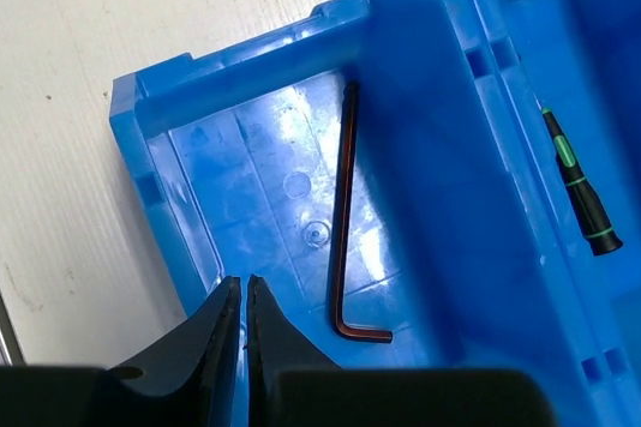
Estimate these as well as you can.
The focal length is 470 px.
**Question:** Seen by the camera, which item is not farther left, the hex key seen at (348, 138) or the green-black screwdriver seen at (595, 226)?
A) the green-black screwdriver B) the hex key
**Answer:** A

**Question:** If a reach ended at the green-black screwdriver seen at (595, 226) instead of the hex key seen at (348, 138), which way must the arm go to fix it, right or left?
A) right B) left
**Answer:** B

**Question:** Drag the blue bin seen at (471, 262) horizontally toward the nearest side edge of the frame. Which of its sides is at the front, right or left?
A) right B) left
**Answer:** A

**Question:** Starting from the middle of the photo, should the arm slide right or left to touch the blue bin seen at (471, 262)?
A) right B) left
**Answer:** A

